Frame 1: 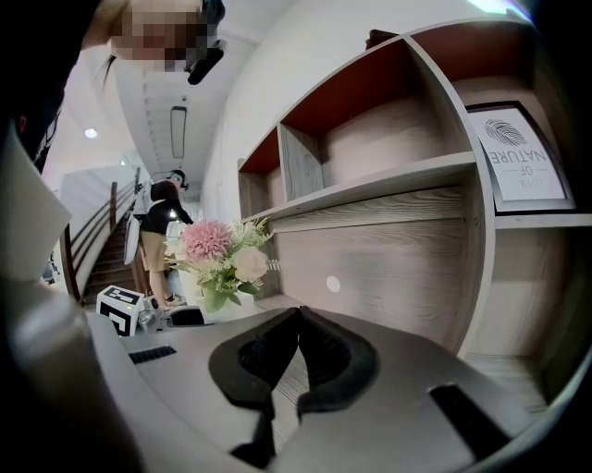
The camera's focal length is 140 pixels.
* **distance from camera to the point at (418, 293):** 0.20m.
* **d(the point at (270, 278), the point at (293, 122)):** 0.57m.
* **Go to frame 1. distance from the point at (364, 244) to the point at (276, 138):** 0.35m.
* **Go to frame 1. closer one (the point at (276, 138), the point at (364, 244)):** The point at (364, 244).
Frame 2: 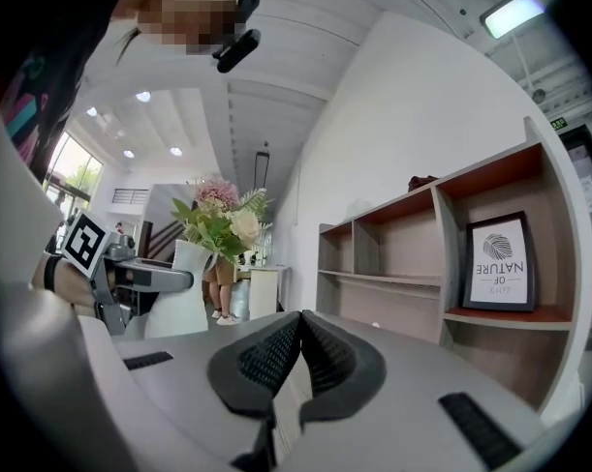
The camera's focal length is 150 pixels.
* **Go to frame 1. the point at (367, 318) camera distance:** 0.29m.
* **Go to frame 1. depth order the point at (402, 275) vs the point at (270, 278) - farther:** The point at (270, 278).
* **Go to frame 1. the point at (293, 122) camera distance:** 0.28m.
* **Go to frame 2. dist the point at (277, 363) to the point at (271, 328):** 0.02m.
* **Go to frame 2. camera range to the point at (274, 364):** 0.07m.
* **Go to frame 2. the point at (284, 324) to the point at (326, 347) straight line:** 0.03m.
